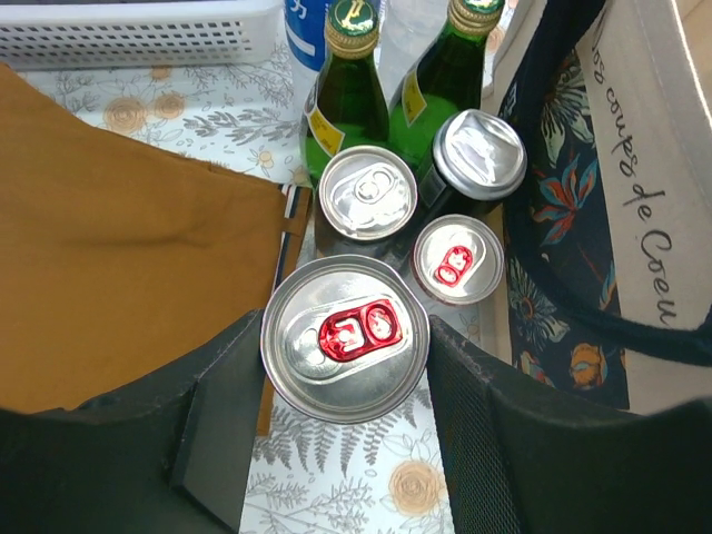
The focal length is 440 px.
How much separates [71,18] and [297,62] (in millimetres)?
161

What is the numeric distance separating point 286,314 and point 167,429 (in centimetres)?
6.5

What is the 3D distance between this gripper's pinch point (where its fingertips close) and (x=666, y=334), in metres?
0.13

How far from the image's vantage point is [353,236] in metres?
0.23

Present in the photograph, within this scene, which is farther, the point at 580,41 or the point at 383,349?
the point at 580,41

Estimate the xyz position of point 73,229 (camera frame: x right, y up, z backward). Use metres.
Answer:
(-0.212, 0.032, -0.335)

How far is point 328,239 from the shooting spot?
0.27 m

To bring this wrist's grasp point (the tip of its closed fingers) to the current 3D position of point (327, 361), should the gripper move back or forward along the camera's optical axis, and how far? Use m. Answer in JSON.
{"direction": "back", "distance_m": 0.021}

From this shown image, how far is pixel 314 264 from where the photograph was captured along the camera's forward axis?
0.13 m

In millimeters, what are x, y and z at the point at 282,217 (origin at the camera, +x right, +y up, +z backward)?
(-52, 43, -351)

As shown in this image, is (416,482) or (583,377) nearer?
(583,377)

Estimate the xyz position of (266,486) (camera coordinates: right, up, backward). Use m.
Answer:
(-0.062, -0.166, -0.333)

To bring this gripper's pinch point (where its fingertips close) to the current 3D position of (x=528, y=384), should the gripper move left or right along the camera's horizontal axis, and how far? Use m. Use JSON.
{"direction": "right", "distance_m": 0.038}

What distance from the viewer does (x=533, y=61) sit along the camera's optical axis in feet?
0.84

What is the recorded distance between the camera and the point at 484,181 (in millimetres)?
239

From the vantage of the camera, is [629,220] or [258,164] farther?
[258,164]

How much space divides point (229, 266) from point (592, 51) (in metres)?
0.28

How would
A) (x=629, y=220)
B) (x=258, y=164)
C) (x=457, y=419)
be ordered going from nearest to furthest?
(x=457, y=419) → (x=629, y=220) → (x=258, y=164)

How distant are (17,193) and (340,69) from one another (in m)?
0.27

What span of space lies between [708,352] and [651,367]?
41 millimetres

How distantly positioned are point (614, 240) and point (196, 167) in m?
0.28

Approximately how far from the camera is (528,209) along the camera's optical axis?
0.907ft

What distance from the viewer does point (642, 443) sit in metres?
0.04

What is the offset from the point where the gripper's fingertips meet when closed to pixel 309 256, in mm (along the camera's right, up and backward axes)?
(-30, 30, -220)

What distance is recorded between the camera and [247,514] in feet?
1.08

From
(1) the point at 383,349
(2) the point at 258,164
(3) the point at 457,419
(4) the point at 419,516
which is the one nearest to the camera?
(3) the point at 457,419

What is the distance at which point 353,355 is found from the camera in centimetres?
12.8
